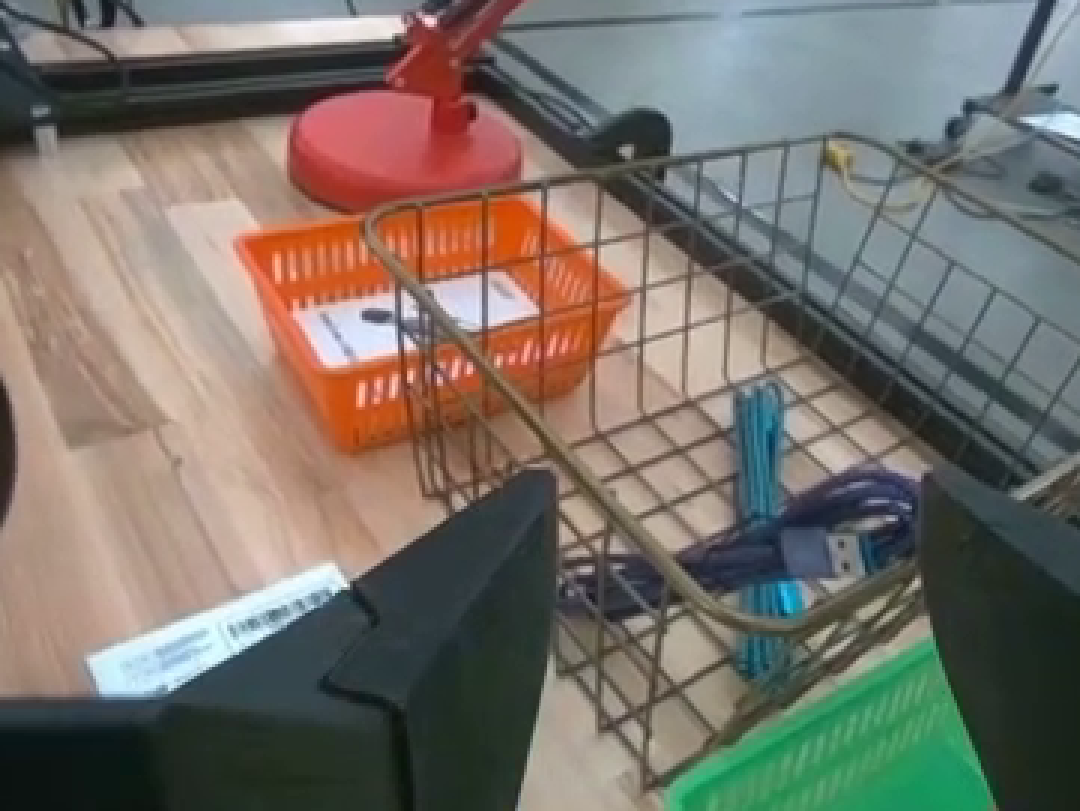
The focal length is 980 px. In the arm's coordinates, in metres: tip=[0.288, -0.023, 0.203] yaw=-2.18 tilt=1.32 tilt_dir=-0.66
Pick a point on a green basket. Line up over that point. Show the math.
Green basket: at (842, 791)
Spot straight below the gripper: below the picture
Gap right in the picture: about 0.095 m
Gap up in the picture: about 0.096 m
Picture right, in the arm's axes = (cos(yaw), sin(yaw)) = (cos(-2.18), sin(-2.18)) = (-0.572, -0.820)
Picture up, in the arm's axes = (-sin(yaw), cos(yaw)) = (0.820, -0.572)
Move = gap right * picture right + gap up * picture up = 0.095 * (-0.572, -0.820) + 0.096 * (0.820, -0.572) = (0.024, -0.133) m
New position = tip + move = (0.288, -0.023) + (0.024, -0.133) = (0.312, -0.156) m
Length of the move = sqrt(0.024^2 + (-0.133)^2) = 0.135 m
Lined up before the move (within 0.02 m)? 0.135 >= 0.02, so no
